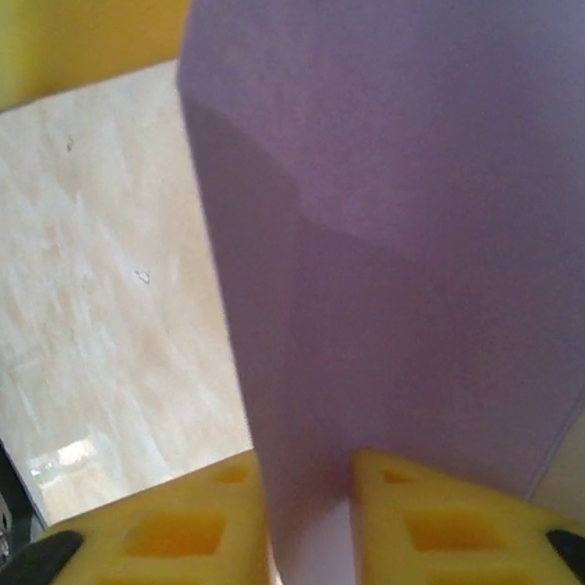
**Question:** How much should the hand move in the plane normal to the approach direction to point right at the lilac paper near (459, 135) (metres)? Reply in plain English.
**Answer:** 0.021 m to the right and 0.056 m up in the end effector's frame.

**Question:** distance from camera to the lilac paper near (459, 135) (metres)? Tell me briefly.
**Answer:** 0.079 m from the camera.

